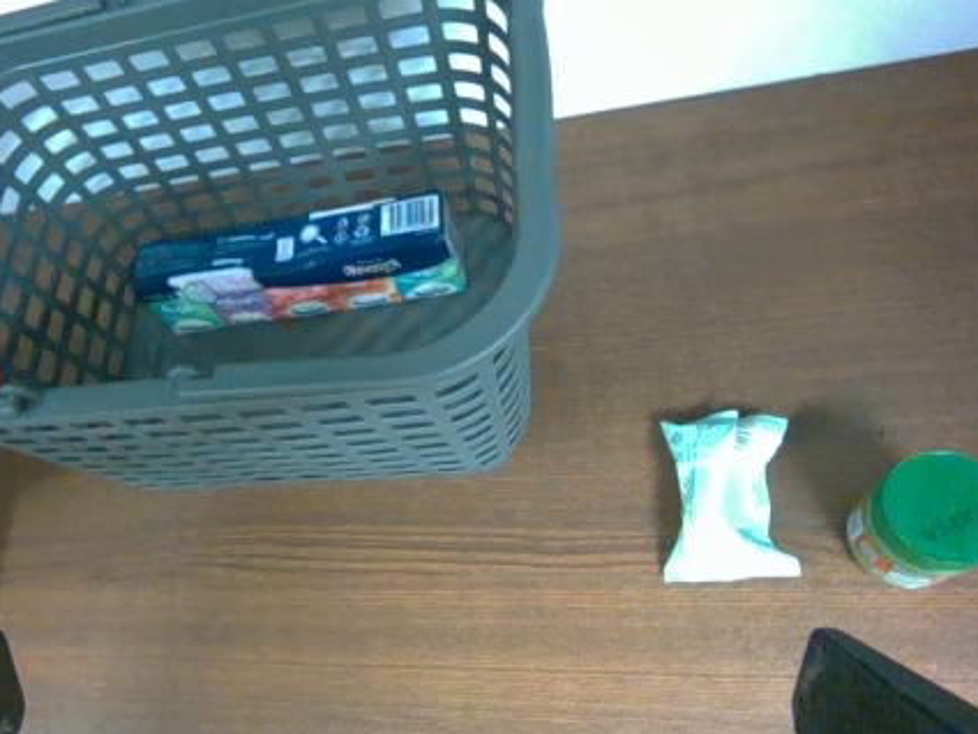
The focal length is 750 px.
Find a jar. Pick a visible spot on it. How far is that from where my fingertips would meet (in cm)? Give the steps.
Where the fingertips would meet: pixel (411, 670), depth ≈ 9.5 cm
Jar: pixel (930, 525), depth ≈ 41.8 cm
Ahead = object depth - fingertip depth = 41.8 - 9.5 = 32.3 cm
Right of the fingertips ≈ 29.2 cm
Down from the fingertips ≈ 3.8 cm
Total distance = √(ahead² + right² + down²) = √(32.3² + 29.2² + 3.8²) = 43.7 cm
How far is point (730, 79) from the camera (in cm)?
66.0
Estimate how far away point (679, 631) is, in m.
0.505
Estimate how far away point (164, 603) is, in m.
0.611
